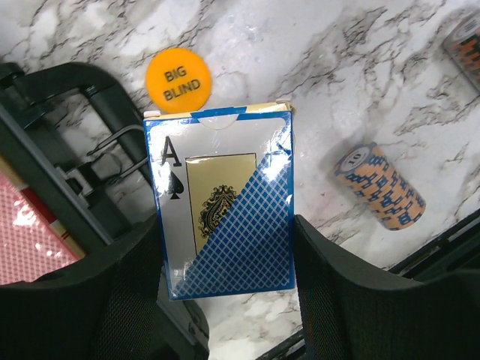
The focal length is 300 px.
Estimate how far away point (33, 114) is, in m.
0.175
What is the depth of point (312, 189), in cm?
25.8
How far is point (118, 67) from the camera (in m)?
0.217
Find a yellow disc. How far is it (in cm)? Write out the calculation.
Location: (178, 80)
Edges: (146, 82), (210, 77)
Size in the image = sqrt((210 - 146)^2 + (82 - 77)^2) = 64 px
True size ≈ 4.8 cm
Depth = focal length * true size / size in the image = 300 * 4.8 / 64 = 22.5 cm
